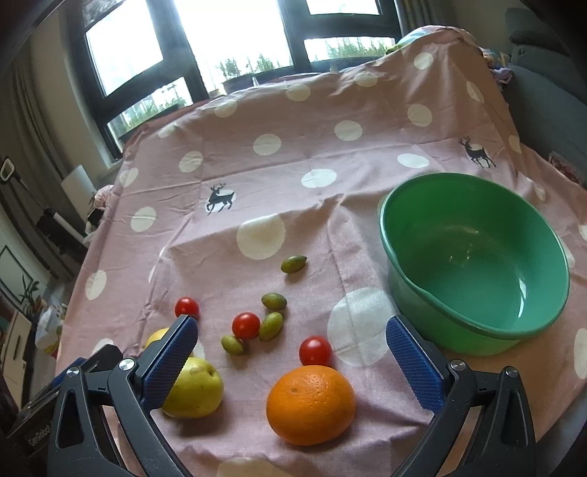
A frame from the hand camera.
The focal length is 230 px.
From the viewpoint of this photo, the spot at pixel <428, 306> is 11.7 centimetres away.
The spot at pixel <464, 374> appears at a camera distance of 5.4 centimetres.
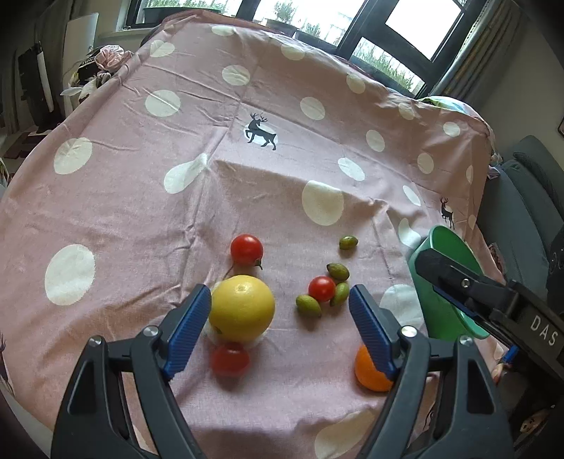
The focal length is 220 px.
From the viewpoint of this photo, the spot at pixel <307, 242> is 26.6 centimetres away.
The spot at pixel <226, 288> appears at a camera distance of 15.2 centimetres.
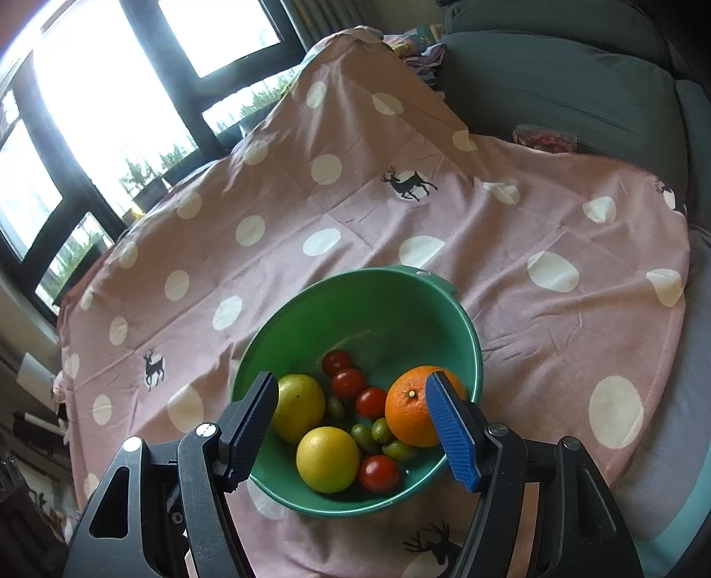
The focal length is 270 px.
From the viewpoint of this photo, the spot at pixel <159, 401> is 34.9 centimetres away.
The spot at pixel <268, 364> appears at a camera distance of 25.5 centimetres.
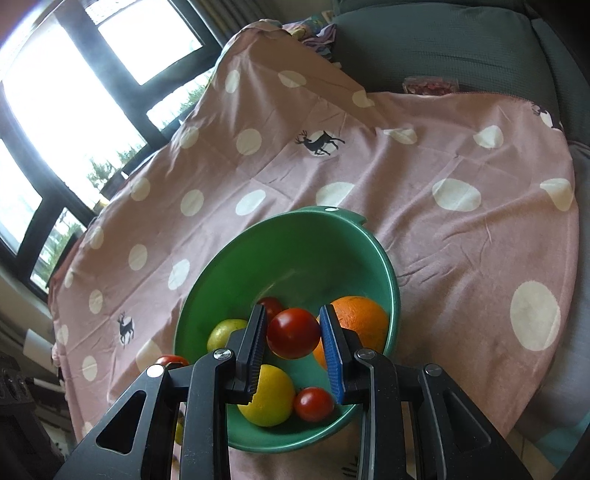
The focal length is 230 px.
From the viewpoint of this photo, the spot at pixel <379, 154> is 32.0 centimetres away.
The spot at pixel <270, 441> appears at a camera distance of 12.1 centimetres.
